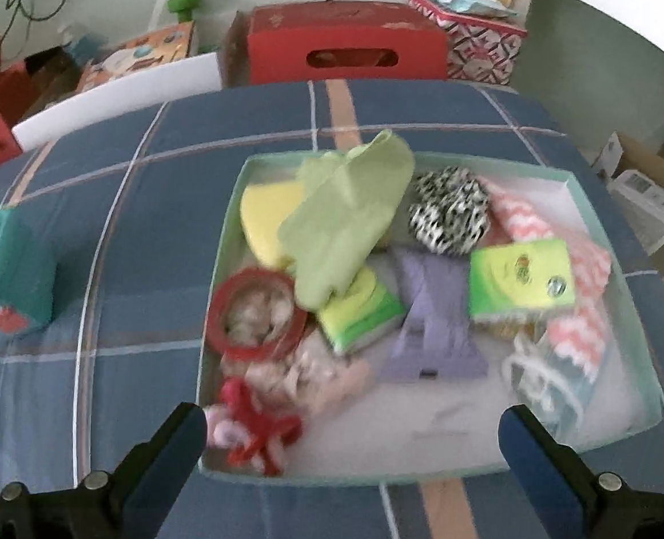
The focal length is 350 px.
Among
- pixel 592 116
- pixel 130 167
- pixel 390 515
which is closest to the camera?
pixel 390 515

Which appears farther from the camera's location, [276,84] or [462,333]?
[276,84]

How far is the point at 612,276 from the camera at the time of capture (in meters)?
0.213

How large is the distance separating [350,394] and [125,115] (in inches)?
18.59

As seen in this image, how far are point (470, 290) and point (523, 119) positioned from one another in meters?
0.323

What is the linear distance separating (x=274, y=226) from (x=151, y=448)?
0.561 feet

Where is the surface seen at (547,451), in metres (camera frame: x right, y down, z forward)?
(0.054, 0.045, 0.068)

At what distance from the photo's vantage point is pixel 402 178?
9.04 inches

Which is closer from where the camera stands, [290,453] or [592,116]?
[290,453]

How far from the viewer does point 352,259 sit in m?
0.203

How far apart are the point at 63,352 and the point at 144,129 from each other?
0.946ft

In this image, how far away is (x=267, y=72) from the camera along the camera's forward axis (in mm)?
491

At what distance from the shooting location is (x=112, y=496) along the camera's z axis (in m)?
0.054

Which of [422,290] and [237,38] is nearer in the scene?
[422,290]

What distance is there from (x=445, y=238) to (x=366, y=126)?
0.644ft

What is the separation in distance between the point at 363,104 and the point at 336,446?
0.357 metres

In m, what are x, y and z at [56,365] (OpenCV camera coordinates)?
(-0.215, 0.067, 0.202)

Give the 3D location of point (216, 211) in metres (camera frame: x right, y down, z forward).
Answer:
(-0.096, -0.050, 0.281)

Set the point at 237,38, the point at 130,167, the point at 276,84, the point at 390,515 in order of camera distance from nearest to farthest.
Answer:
the point at 390,515 < the point at 130,167 < the point at 276,84 < the point at 237,38

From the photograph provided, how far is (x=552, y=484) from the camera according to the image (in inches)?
2.37

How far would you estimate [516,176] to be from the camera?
0.275 m

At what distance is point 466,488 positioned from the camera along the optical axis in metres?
0.161

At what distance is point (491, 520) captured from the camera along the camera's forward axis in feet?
0.486
